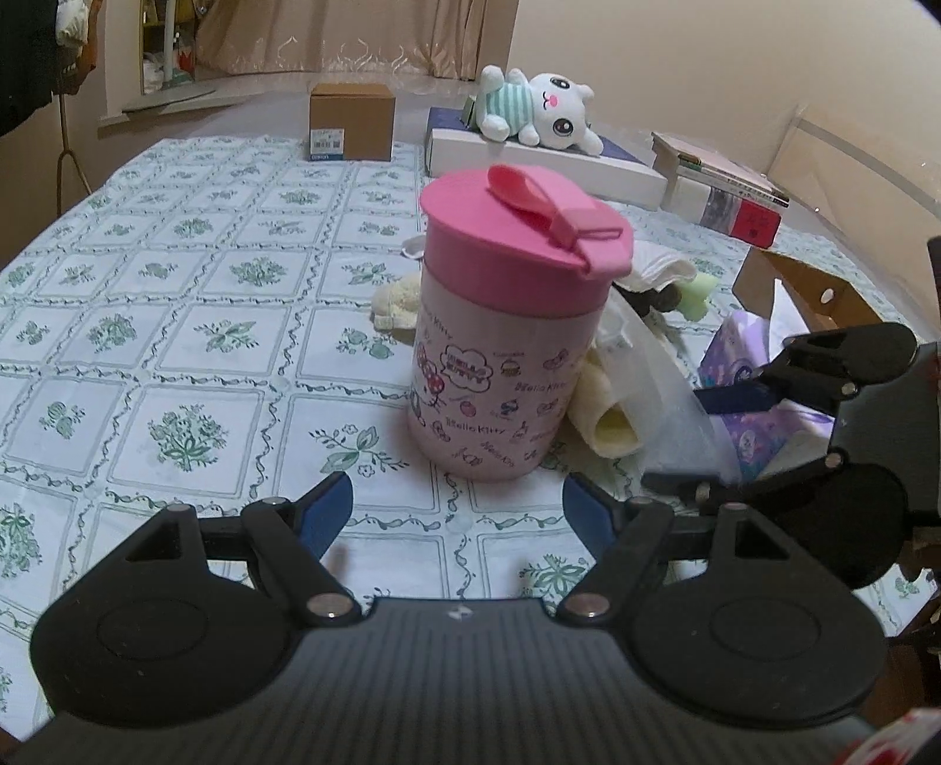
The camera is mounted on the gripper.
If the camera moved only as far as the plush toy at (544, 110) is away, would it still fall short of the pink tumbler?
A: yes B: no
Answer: B
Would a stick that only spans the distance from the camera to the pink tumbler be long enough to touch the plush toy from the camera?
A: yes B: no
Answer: B
